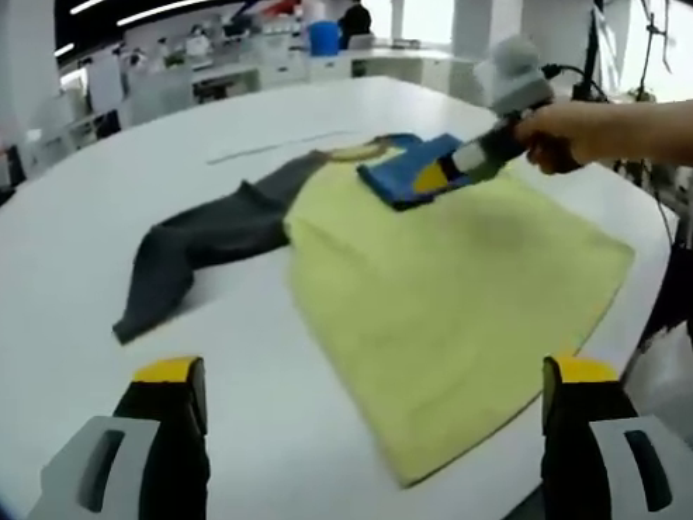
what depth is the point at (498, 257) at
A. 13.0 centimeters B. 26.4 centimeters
B. 26.4 centimeters
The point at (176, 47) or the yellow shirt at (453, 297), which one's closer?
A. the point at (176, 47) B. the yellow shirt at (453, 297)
B. the yellow shirt at (453, 297)
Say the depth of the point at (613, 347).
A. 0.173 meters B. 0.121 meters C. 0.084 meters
A. 0.173 meters
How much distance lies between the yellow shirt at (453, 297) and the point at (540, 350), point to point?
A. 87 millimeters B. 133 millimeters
A. 87 millimeters
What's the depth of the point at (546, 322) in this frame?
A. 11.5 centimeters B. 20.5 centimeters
B. 20.5 centimeters
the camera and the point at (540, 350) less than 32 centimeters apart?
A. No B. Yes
B. Yes
